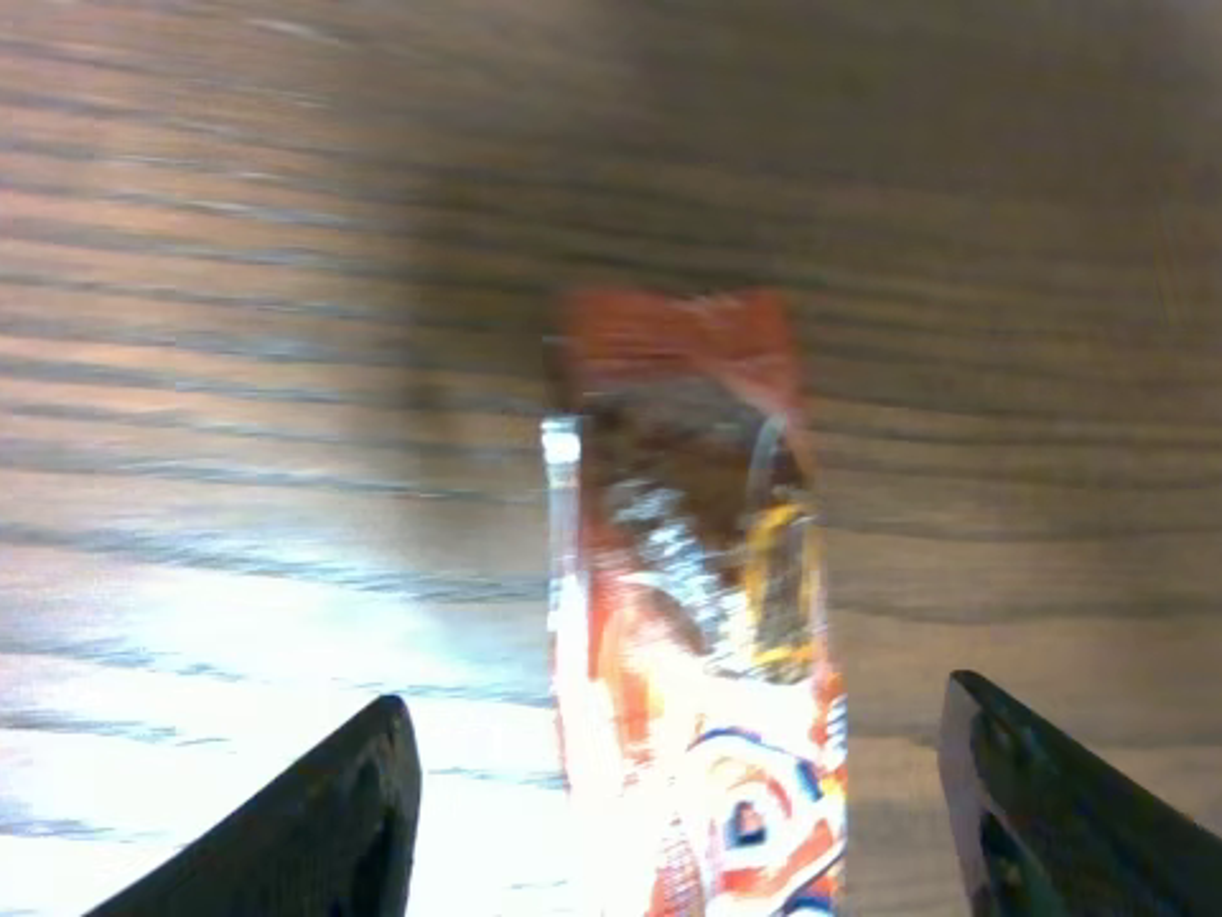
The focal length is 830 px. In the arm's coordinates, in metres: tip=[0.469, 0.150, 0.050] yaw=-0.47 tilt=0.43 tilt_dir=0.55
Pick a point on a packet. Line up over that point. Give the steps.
Packet: pixel (696, 676)
Spot straight below the gripper: (604, 664)
Offset right in the image ≈ 0.014 m
Offset up in the image ≈ -0.002 m
Image right, in the arm's axes = (cos(yaw), sin(yaw)) = (cos(-0.47), sin(-0.47)) = (0.892, -0.453)
Image up, in the arm's axes = (-sin(yaw), cos(yaw)) = (0.453, 0.892)
Move = offset right * image right + offset up * image up = 0.014 * (0.892, -0.453) + (-0.002) * (0.453, 0.892) = (0.012, -0.008) m
Goal = tip + move = (0.469, 0.150) + (0.012, -0.008) = (0.481, 0.142) m
Length of the move = sqrt(0.012^2 + (-0.008)^2) = 0.014 m
Lined up before the move (within 0.02 m)? 0.014 < 0.02, so yes
